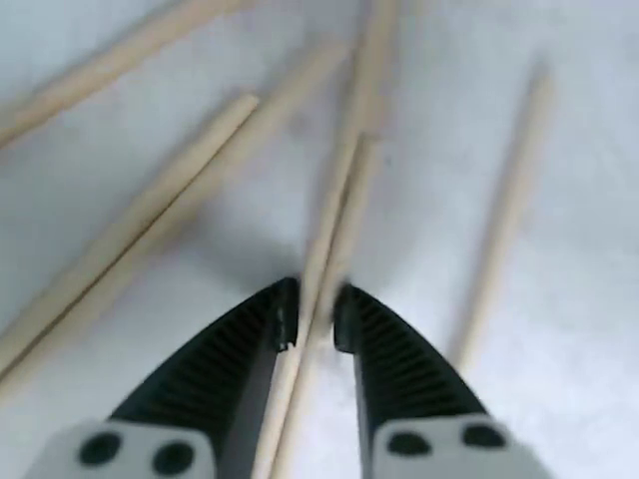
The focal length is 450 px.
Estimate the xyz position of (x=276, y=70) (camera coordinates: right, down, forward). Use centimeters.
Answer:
(-1.5, -4.9, 13.1)

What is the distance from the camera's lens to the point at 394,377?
9.7 centimetres

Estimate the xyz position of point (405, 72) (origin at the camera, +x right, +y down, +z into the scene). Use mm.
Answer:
(23, -50, 134)

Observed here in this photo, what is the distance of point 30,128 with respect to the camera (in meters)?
0.131

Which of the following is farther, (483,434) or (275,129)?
(275,129)

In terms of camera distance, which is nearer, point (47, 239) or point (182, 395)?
point (182, 395)

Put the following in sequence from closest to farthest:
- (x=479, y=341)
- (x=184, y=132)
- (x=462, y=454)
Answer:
(x=462, y=454) < (x=184, y=132) < (x=479, y=341)

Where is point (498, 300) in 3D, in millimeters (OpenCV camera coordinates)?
(59, 21, 157)

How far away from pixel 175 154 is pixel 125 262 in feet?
0.121

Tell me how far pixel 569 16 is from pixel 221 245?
0.411 ft

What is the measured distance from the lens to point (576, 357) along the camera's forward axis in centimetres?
16.4

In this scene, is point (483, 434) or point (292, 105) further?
point (292, 105)

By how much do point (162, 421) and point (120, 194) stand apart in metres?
0.080

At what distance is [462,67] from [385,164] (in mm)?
36

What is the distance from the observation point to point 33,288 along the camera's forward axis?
5.71 inches

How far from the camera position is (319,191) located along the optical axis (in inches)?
5.64

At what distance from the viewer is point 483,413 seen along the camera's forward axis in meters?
0.086

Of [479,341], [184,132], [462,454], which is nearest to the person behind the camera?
[462,454]

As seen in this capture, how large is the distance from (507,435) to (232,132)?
10.5cm

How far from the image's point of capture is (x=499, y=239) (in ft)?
0.493

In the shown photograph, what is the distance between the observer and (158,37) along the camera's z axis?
0.125 m

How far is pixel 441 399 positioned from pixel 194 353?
0.055 metres

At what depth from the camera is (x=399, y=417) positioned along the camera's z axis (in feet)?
0.280
